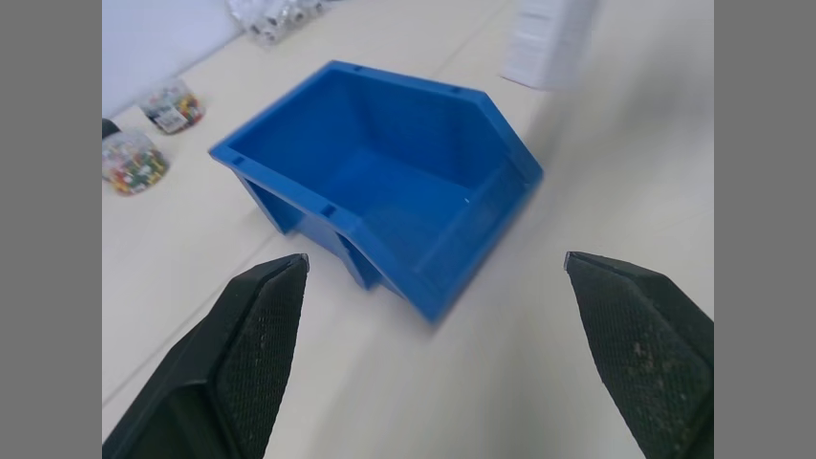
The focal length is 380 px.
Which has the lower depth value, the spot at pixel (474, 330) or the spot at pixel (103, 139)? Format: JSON {"estimate": "spot at pixel (474, 330)"}
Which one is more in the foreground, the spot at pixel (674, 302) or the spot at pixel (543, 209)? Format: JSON {"estimate": "spot at pixel (674, 302)"}
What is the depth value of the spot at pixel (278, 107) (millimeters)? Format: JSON {"estimate_mm": 267}
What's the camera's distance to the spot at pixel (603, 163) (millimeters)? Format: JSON {"estimate_mm": 273}
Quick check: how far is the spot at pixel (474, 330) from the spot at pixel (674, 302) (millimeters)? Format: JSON {"estimate_mm": 153}
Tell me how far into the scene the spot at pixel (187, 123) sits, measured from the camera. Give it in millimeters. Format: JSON {"estimate_mm": 457}
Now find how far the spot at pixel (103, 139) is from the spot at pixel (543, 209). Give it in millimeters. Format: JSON {"estimate_mm": 473}
